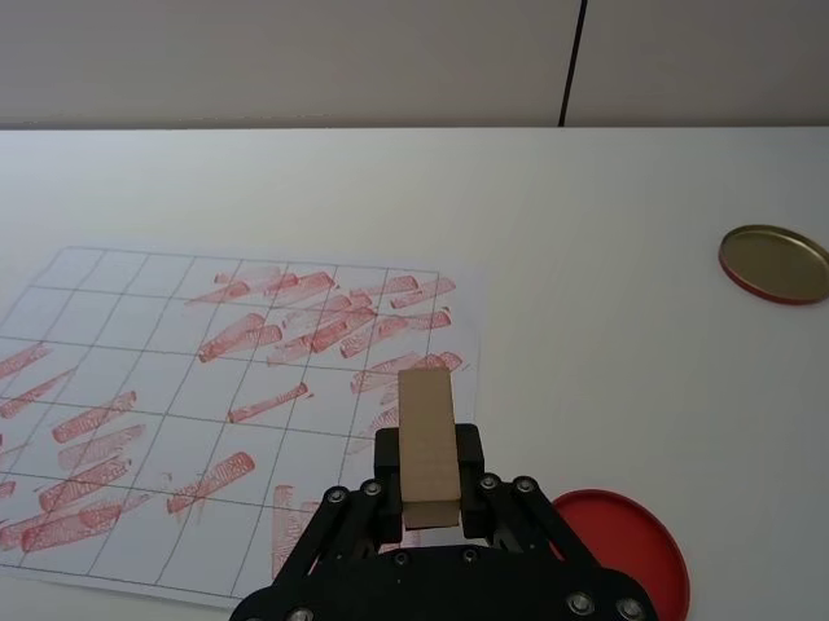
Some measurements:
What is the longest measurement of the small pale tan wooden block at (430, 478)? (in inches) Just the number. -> 1.9
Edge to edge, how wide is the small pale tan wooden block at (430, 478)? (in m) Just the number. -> 0.017
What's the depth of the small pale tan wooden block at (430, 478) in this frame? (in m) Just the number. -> 0.152
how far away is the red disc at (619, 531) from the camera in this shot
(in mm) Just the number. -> 222
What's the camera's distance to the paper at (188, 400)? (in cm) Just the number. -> 27.3
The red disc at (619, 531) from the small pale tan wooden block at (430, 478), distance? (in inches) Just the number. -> 4.7
